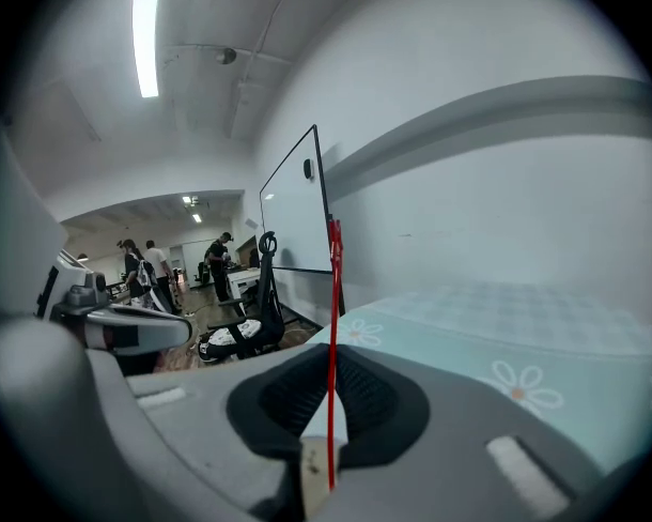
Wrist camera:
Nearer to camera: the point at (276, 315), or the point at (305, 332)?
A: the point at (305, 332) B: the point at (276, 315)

B

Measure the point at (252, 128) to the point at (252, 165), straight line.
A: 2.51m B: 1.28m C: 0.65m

C

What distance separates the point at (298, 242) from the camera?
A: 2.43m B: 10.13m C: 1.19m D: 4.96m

C

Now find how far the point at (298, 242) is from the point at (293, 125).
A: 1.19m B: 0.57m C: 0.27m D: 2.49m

A

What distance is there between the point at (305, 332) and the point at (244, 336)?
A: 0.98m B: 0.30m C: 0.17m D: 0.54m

A

